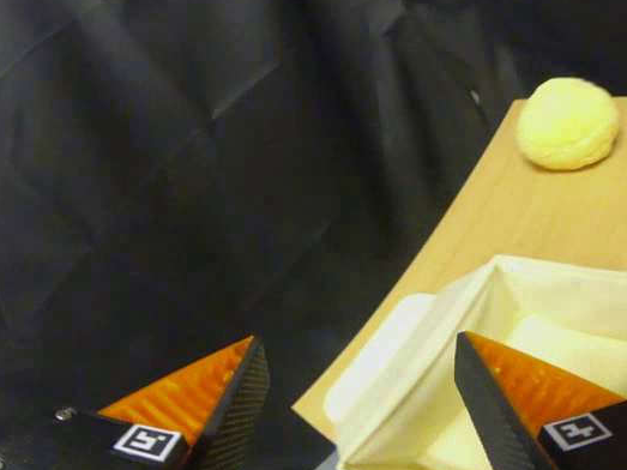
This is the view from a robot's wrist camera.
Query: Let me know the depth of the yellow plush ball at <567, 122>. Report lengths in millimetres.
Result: 463mm
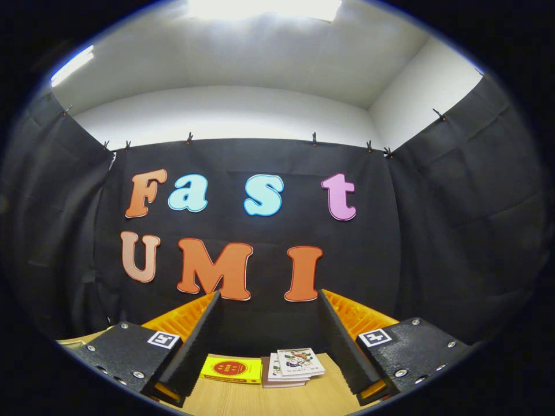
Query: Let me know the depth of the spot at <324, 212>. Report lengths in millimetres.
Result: 823mm
